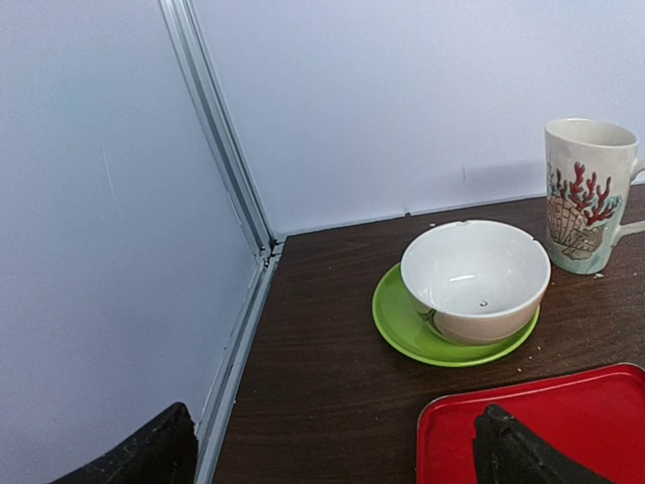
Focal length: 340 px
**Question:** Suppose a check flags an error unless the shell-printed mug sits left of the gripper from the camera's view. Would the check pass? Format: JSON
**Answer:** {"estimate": "no"}

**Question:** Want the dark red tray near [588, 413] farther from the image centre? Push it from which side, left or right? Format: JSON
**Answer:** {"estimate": "left"}

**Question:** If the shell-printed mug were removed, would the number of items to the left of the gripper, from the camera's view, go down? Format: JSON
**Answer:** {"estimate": "no"}

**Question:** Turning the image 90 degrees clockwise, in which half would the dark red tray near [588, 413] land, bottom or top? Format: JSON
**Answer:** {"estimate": "bottom"}

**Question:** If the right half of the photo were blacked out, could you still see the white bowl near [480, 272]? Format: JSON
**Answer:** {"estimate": "no"}

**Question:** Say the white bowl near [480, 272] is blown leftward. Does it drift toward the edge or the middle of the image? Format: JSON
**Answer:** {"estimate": "the middle"}

